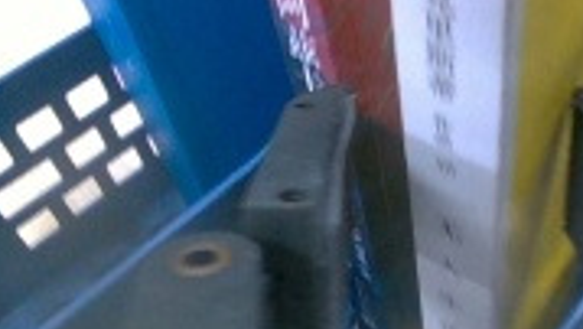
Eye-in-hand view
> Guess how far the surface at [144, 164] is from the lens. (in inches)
10.8in
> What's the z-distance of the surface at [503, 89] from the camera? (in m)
0.076m
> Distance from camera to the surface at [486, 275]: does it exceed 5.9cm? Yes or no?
yes
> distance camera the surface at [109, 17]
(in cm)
20.1cm
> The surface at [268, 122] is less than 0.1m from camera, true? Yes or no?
no
